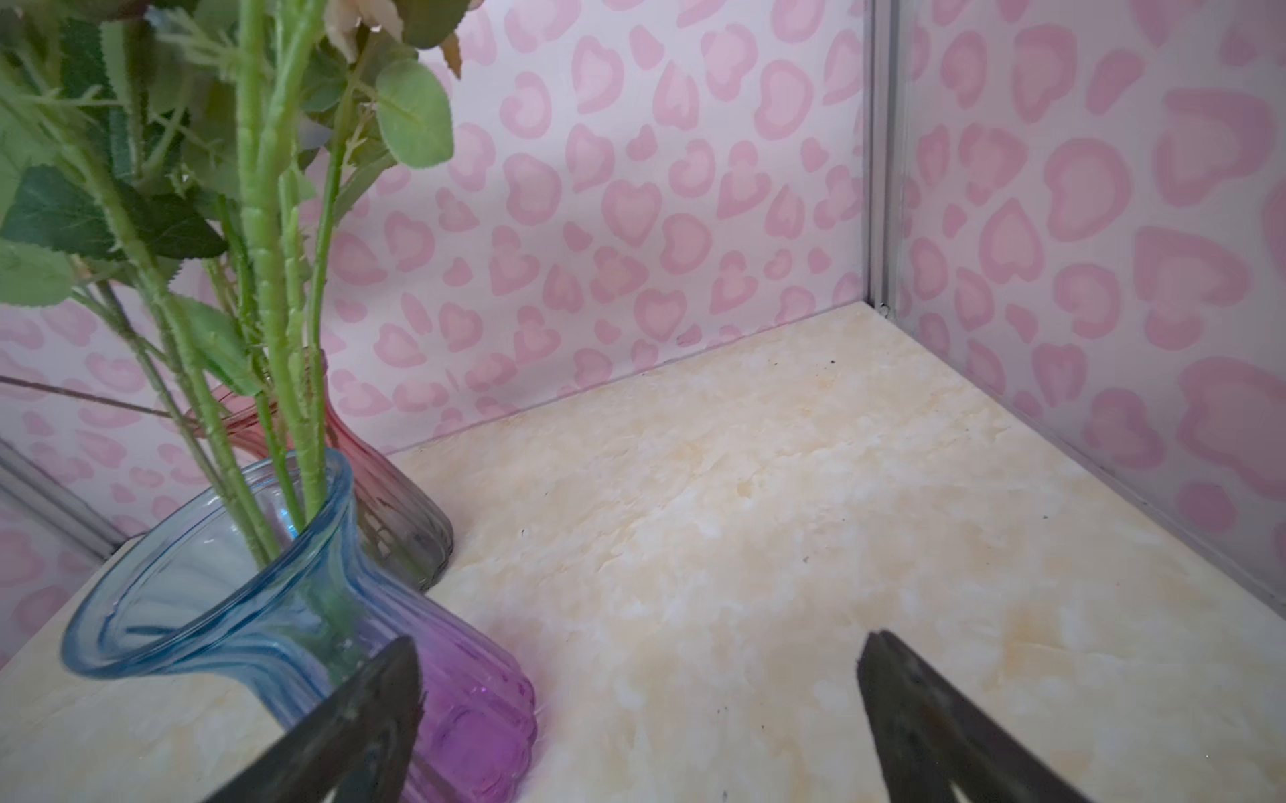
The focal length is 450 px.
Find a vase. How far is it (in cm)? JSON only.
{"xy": [176, 578], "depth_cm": 19.4}
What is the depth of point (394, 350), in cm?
60.2
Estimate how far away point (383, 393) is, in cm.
63.1
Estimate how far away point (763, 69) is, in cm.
49.0
